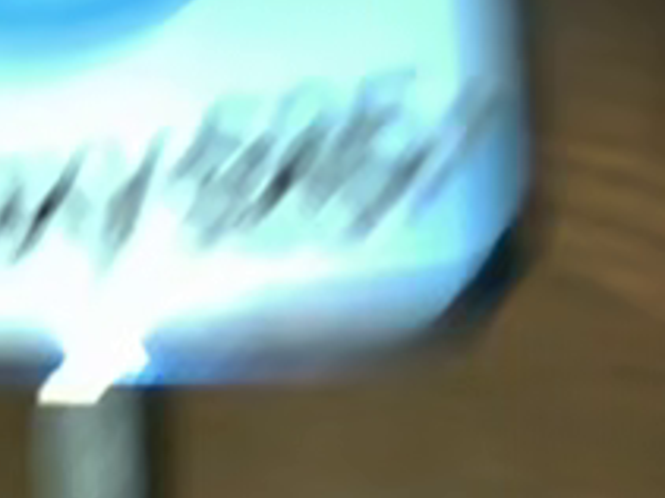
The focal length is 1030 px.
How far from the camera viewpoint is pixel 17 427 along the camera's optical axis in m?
0.352

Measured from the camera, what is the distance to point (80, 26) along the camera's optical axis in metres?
0.093

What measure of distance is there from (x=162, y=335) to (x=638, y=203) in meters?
0.249

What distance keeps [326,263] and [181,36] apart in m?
0.024

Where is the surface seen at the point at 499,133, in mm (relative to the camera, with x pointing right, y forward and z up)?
(12, 85, 9)

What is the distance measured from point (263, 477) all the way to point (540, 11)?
17.2cm

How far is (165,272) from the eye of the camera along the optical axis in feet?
0.290

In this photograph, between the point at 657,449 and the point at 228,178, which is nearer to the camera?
the point at 228,178

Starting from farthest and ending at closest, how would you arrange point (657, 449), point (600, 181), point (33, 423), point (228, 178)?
point (33, 423) > point (600, 181) > point (657, 449) > point (228, 178)

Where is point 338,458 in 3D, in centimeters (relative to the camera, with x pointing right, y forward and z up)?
(0.1, 31.1, -6.2)

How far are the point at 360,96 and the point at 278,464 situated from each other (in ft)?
0.797

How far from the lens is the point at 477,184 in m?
0.085

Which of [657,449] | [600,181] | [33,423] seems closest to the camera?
[657,449]

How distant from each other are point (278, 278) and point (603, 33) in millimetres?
279

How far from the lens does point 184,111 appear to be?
0.090m

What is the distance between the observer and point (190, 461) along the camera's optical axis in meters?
0.325

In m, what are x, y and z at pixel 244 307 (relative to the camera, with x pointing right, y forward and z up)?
(-0.007, 0.086, -0.005)

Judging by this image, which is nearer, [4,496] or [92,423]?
[92,423]

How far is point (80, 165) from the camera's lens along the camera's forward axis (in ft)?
0.300

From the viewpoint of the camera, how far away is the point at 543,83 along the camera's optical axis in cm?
34.3

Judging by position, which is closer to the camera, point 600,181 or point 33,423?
point 600,181

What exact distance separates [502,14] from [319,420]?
0.795 feet

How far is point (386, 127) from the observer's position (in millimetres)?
86
